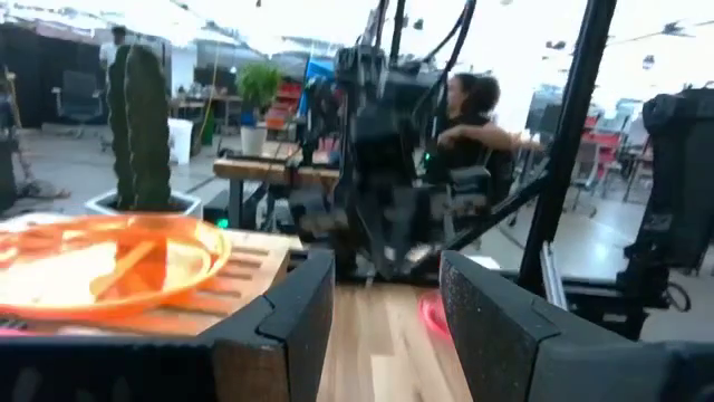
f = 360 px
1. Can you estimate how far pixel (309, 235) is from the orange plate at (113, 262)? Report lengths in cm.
17.1
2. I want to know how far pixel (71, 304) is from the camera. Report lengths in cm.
20.3
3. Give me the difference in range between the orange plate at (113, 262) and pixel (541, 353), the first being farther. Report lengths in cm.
20.8
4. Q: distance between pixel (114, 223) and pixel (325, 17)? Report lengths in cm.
488.3
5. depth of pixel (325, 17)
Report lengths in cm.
456.1
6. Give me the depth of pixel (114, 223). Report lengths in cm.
30.6
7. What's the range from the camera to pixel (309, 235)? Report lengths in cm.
37.5
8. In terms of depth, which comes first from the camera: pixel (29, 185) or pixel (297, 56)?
pixel (29, 185)
